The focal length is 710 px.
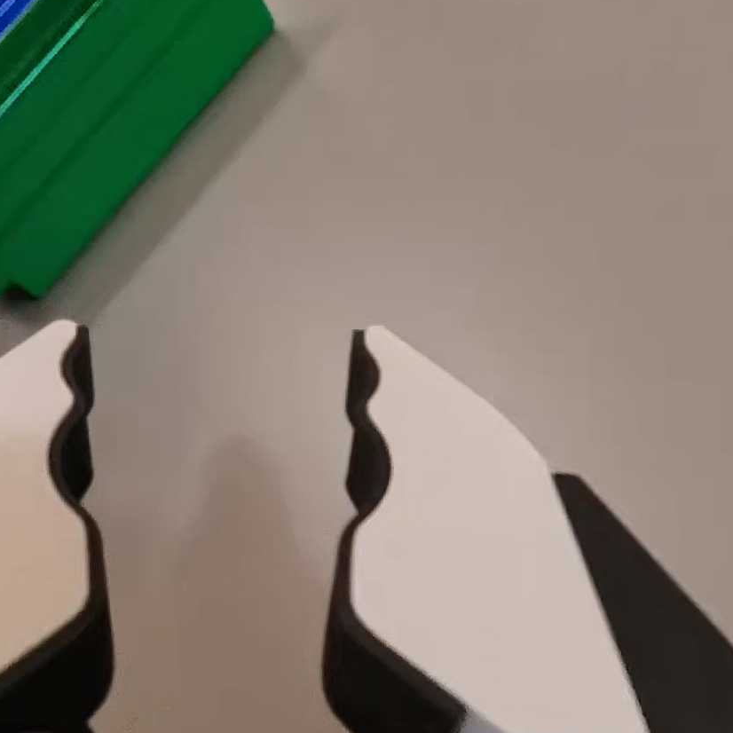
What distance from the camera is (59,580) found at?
0.234 feet

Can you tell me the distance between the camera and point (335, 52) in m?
0.44

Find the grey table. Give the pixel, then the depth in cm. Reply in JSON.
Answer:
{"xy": [663, 118], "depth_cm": 27.5}

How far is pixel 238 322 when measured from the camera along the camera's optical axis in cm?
32.8

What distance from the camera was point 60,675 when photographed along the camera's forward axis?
0.215ft

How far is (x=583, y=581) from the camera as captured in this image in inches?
3.32

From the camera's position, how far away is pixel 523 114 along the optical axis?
31.6cm

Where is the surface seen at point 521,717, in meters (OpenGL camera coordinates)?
(0.013, -0.032, -0.069)

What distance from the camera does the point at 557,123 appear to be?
0.30 metres

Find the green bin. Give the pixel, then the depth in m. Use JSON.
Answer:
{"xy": [109, 90], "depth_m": 0.438}

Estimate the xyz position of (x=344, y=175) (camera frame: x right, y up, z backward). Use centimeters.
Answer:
(-1.5, 9.4, -35.8)

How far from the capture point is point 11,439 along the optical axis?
0.291 feet
